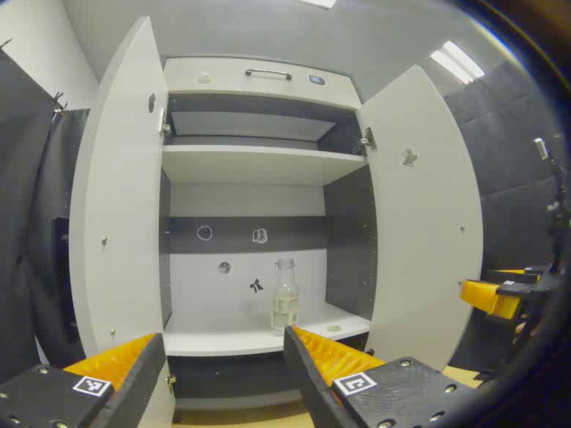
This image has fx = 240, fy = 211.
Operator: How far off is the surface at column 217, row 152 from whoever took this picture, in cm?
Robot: The distance between the lens and the surface at column 217, row 152 is 47.2 cm.
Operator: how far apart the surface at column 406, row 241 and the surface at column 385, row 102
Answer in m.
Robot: distance from the surface at column 406, row 241 to the surface at column 385, row 102 is roughly 0.352 m
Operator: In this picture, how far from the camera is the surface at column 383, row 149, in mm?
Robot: The surface at column 383, row 149 appears at a camera distance of 506 mm.
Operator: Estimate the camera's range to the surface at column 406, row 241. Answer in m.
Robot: The surface at column 406, row 241 lies at roughly 0.439 m from the camera.
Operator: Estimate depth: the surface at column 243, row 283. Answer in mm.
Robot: The camera is separated from the surface at column 243, row 283 by 668 mm.
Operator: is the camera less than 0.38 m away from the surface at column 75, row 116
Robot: Nope.
